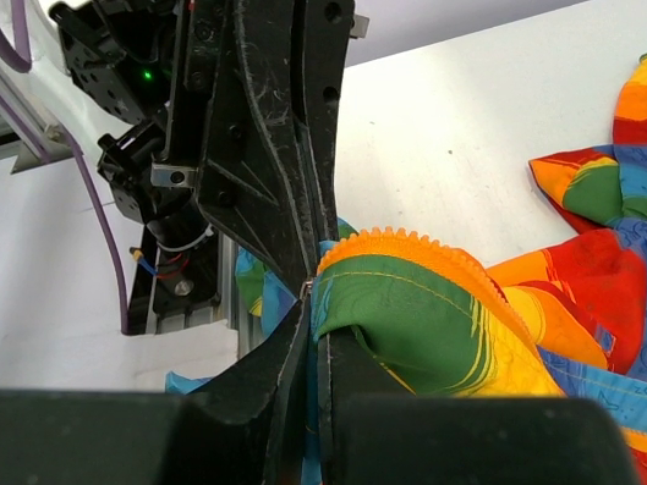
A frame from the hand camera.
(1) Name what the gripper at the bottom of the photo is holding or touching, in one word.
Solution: Fabric
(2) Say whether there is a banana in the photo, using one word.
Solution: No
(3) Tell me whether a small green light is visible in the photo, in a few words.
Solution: Yes, a green light is visible.
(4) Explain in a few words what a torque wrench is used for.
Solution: Tightening bolts to a set torque
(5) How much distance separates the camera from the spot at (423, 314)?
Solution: 11.9 cm
